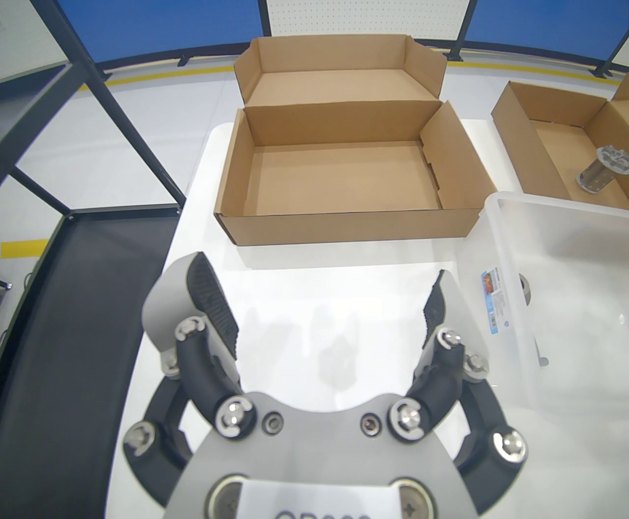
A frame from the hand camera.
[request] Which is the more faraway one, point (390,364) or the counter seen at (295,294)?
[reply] The counter seen at (295,294) is farther.
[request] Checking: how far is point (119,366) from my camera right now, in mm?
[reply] Approximately 360 millimeters.
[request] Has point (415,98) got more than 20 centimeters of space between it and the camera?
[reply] Yep
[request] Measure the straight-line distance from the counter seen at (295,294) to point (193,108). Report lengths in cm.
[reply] Around 161.8 centimeters.
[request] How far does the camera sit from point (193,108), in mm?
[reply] 1381 millimeters.
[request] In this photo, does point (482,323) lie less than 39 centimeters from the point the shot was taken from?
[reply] Yep
